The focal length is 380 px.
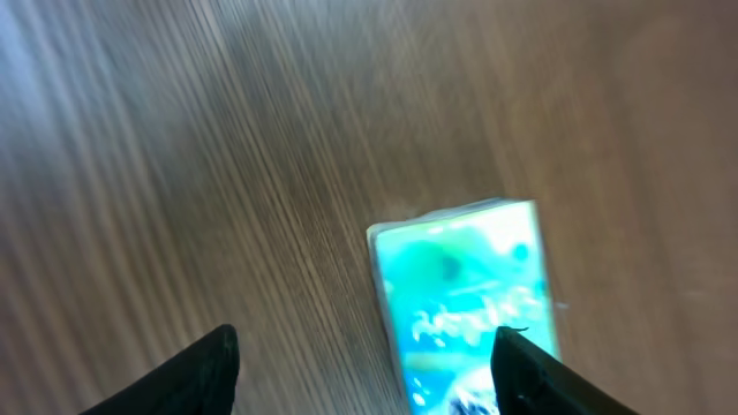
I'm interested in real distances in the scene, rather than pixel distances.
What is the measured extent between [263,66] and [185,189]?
0.051 metres

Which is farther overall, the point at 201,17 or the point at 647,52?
the point at 647,52

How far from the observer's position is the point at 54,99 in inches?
4.84

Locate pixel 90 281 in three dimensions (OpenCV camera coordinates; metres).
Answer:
(-0.095, 0.026, 0.128)

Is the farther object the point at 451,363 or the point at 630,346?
the point at 630,346

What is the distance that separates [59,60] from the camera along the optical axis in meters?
0.122

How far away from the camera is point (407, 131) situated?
0.138m

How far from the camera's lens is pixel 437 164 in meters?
0.141

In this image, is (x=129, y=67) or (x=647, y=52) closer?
(x=129, y=67)

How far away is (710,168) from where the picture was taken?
0.510 feet

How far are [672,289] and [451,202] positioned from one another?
105 mm

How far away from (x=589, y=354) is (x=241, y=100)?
0.557 feet

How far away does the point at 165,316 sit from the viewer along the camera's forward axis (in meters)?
0.132

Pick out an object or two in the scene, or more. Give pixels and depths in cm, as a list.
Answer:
- teal packet (462,293): 11.9 cm

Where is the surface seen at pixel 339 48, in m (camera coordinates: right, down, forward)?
(-0.009, -0.056, 0.133)

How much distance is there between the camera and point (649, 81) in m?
0.149

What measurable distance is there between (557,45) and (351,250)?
11.2 centimetres

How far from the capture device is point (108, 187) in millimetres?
127
